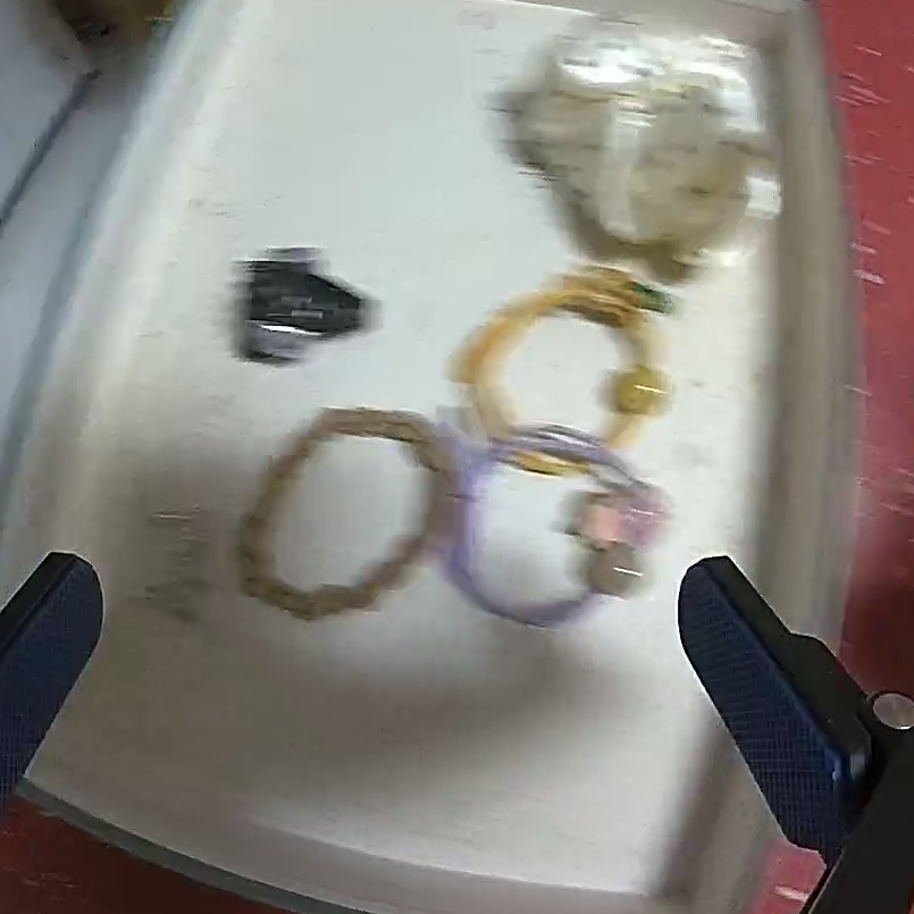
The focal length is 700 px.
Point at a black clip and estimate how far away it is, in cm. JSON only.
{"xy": [298, 311], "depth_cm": 17.8}
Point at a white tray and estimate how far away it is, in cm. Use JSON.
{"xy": [831, 288], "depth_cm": 16.0}
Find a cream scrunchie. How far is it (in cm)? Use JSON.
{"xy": [644, 141], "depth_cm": 16.3}
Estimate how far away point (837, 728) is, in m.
0.061
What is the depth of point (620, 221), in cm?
17.6
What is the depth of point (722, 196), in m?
0.150
